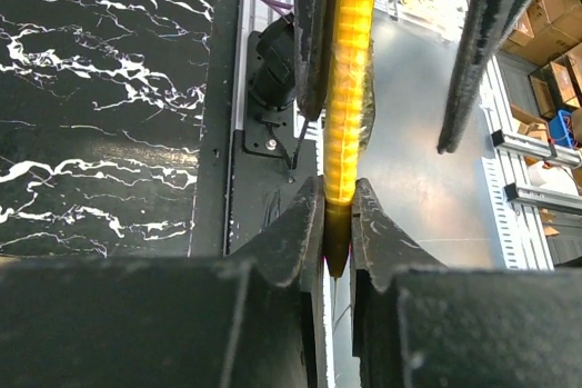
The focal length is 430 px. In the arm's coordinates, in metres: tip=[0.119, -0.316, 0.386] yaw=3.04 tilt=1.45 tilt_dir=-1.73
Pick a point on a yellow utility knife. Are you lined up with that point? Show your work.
Yellow utility knife: pixel (351, 27)
Going straight down, the gripper lands at: (335, 187)
Error right in the picture: about -0.025 m (as if seen from straight overhead; perspective puts the point's pixel right of the landing spot)
Error up in the picture: about 0.015 m
Picture right, in the arm's axes = (cos(yaw), sin(yaw)) = (cos(3.04), sin(3.04)) = (-0.995, 0.101)
Picture up, in the arm's axes = (-sin(yaw), cos(yaw)) = (-0.101, -0.995)
Move = error right * picture right + error up * picture up = -0.025 * (-0.995, 0.101) + 0.015 * (-0.101, -0.995) = (0.023, -0.017) m
New position = tip + move = (0.119, -0.316) + (0.023, -0.017) = (0.142, -0.333) m
Length of the move = sqrt(0.023^2 + (-0.017)^2) = 0.029 m
Lined up (within 0.02 m)? 0.029 >= 0.02, so no
